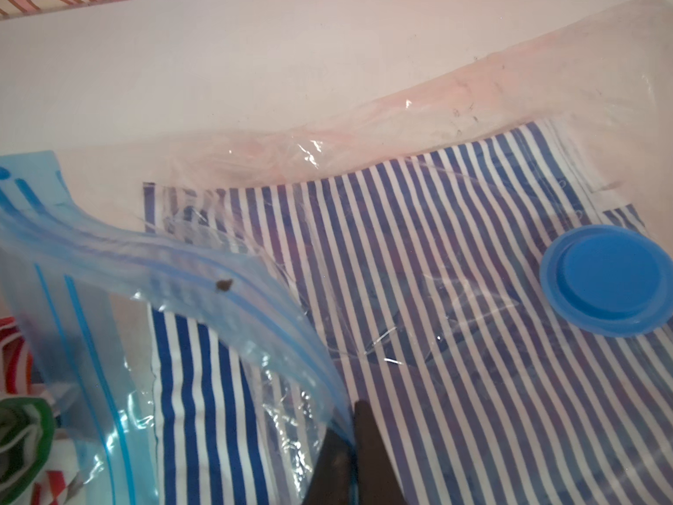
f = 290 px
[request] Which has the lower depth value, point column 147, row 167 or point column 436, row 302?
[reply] Should be point column 436, row 302.
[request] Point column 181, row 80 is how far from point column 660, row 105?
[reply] Just about 383 millimetres.
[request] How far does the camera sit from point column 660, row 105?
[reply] 211 millimetres or so.
